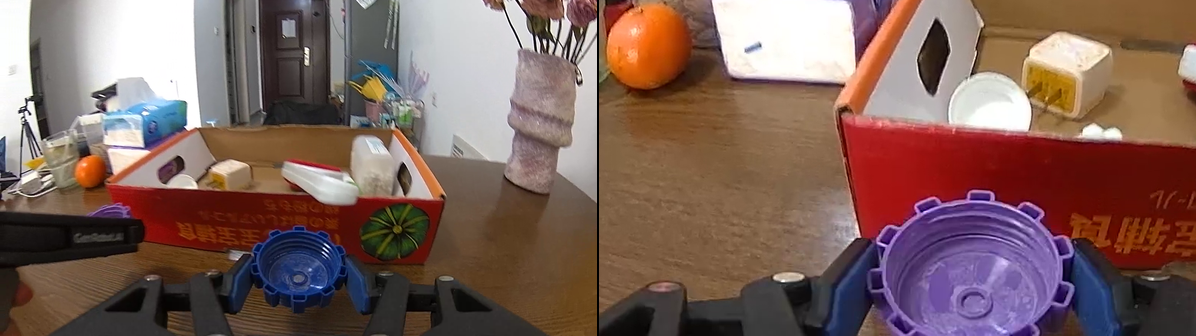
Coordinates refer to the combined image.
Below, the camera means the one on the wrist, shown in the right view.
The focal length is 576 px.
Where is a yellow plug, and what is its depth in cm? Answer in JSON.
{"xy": [1068, 73], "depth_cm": 31.5}
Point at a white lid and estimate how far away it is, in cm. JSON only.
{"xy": [991, 100], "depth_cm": 28.6}
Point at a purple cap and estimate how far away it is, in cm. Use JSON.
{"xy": [973, 290], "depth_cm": 14.8}
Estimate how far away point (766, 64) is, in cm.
35.8
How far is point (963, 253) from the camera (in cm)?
15.8
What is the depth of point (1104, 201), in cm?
20.8
